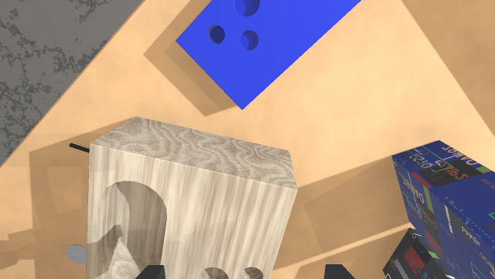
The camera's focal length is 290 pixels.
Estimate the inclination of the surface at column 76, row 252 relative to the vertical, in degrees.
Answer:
90
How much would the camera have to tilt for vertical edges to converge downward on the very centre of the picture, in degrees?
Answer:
20
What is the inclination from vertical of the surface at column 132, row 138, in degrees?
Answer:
0
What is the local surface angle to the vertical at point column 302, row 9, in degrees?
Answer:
90
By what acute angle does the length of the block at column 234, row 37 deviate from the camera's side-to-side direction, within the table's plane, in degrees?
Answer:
43
